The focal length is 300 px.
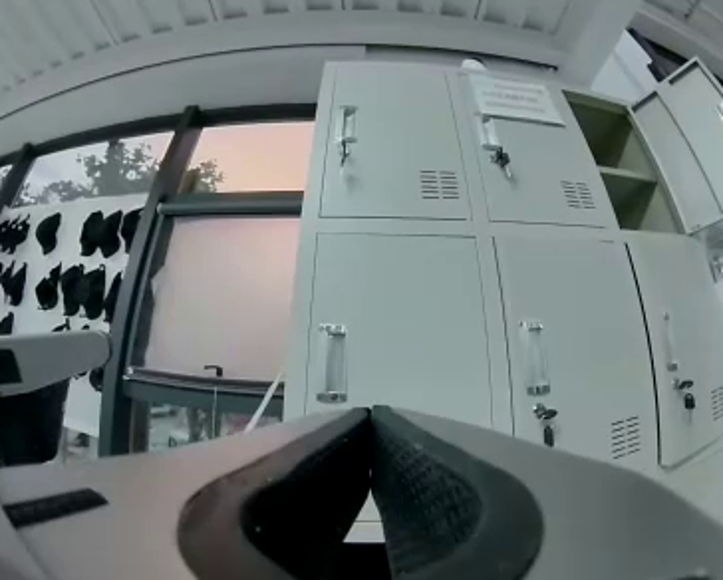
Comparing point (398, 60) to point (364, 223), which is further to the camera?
point (398, 60)

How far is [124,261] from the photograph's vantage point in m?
1.29

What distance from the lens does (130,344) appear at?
1.12m

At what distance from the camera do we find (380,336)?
429 millimetres

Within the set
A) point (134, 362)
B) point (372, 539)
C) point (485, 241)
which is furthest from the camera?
point (134, 362)

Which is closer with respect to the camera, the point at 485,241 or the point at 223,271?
the point at 485,241

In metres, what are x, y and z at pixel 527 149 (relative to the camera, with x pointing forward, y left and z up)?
(0.530, -0.345, 0.286)

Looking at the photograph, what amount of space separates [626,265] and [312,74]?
163.1 cm

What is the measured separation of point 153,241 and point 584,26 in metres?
2.46

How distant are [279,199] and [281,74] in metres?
0.75

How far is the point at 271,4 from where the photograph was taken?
1181 mm

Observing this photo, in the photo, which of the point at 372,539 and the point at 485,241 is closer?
the point at 372,539

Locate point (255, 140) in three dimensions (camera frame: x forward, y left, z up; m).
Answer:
(1.561, 0.626, 0.861)

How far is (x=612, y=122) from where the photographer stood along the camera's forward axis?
2.110 ft

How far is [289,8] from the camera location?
3.975 feet

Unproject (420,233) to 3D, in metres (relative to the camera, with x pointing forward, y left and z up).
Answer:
(0.476, -0.096, 0.092)

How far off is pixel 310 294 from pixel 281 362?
80.1cm

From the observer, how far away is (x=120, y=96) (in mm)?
1365

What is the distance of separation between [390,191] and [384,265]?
0.456 ft

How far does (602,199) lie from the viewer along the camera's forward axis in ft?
1.63

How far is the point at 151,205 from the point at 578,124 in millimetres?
1784

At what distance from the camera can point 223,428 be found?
113.8 cm

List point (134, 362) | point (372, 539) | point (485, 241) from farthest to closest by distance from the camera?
point (134, 362) → point (485, 241) → point (372, 539)
